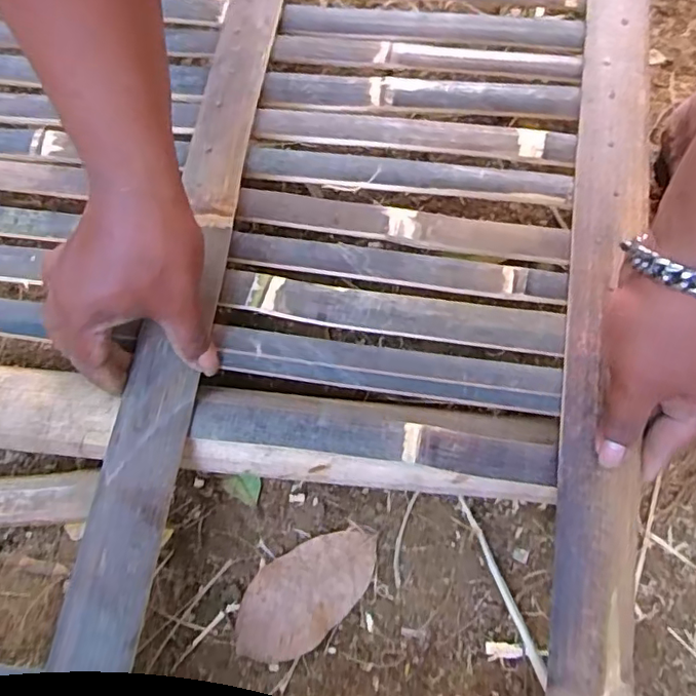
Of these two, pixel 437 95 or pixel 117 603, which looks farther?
pixel 437 95

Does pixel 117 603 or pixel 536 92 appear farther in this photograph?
pixel 536 92

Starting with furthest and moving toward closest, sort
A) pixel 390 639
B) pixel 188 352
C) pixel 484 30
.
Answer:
1. pixel 484 30
2. pixel 390 639
3. pixel 188 352

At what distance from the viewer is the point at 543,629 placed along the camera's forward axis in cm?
40.6

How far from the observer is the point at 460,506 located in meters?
0.436

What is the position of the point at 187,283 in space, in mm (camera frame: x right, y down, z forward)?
(-94, -38, 344)

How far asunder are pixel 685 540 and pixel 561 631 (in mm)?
144

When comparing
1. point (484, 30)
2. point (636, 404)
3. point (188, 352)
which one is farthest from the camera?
point (484, 30)

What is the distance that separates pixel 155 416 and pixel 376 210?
0.208m

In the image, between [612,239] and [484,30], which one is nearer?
[612,239]

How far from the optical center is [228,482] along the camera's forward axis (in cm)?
44.5

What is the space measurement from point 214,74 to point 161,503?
32.8 centimetres

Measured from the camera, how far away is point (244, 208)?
0.434 m

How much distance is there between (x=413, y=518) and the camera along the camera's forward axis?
1.434 feet

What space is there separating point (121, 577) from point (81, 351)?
0.136 meters

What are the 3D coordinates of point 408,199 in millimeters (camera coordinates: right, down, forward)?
(53, -131, 518)

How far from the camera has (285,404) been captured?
1.296 feet

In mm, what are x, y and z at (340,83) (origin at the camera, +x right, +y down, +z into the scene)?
(-6, -209, 466)

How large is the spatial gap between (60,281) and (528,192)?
0.319m

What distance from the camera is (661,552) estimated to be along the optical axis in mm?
411

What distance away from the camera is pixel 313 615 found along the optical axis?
413 mm

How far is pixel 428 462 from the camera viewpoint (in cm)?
37.2

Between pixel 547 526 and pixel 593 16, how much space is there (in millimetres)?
391
